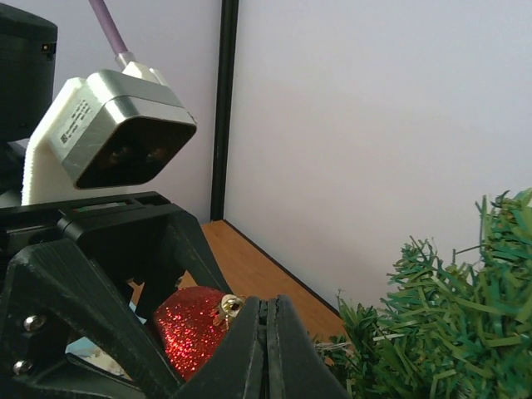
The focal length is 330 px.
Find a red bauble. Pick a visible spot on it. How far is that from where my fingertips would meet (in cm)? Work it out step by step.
Where the fingertips would meet: at (270, 308), depth ≈ 9.6 cm
Red bauble: at (184, 319), depth ≈ 12.2 cm
Forward = object depth - fingertip depth = 12.2 - 9.6 = 2.6 cm
Right of the fingertips ≈ -3.2 cm
Down from the fingertips ≈ 1.3 cm
Straight-line distance = √(forward² + right² + down²) = √(2.6² + (-3.2)² + 1.3²) = 4.3 cm
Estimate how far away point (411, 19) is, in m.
0.458
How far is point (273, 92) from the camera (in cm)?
70.7
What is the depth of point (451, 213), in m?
0.468
